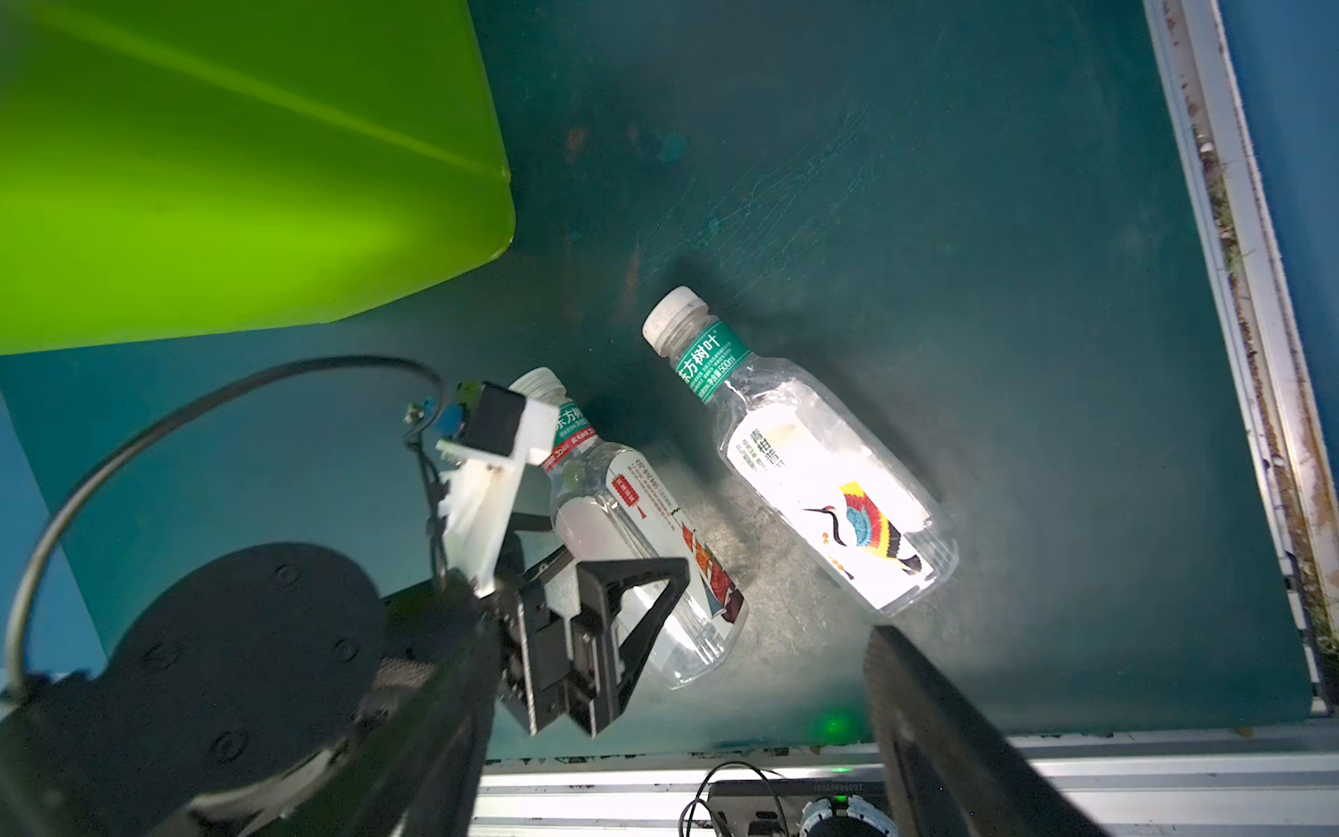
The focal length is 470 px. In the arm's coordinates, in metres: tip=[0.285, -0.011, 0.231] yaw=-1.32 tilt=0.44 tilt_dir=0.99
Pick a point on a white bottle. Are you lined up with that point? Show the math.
White bottle: pixel (788, 434)
Where the gripper would land: (764, 437)
Offset right in the picture ≈ 0.013 m
Offset up in the picture ≈ 0.002 m
Picture right, in the arm's axes = (cos(yaw), sin(yaw)) = (cos(-1.32), sin(-1.32)) = (0.248, -0.969)
Picture up, in the arm's axes = (-sin(yaw), cos(yaw)) = (0.969, 0.248)
Move = offset right * picture right + offset up * picture up = 0.013 * (0.248, -0.969) + 0.002 * (0.969, 0.248) = (0.005, -0.012) m
Goal = tip + move = (0.285, -0.011) + (0.005, -0.012) = (0.290, -0.023) m
Length of the move = sqrt(0.005^2 + (-0.012)^2) = 0.013 m
Lined up (within 0.02 m)? 0.013 < 0.02, so yes
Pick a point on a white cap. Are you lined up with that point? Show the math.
White cap: pixel (681, 300)
Where the gripper would land: (764, 437)
Offset right in the picture ≈ -0.050 m
Offset up in the picture ≈ 0.070 m
Picture right, in the arm's axes = (cos(yaw), sin(yaw)) = (cos(-1.32), sin(-1.32)) = (0.248, -0.969)
Picture up, in the arm's axes = (-sin(yaw), cos(yaw)) = (0.969, 0.248)
Move = offset right * picture right + offset up * picture up = -0.050 * (0.248, -0.969) + 0.070 * (0.969, 0.248) = (0.055, 0.066) m
Goal = tip + move = (0.285, -0.011) + (0.055, 0.066) = (0.340, 0.055) m
Length of the move = sqrt(0.055^2 + 0.066^2) = 0.086 m
Lined up (within 0.02 m)? 0.086 >= 0.02, so no
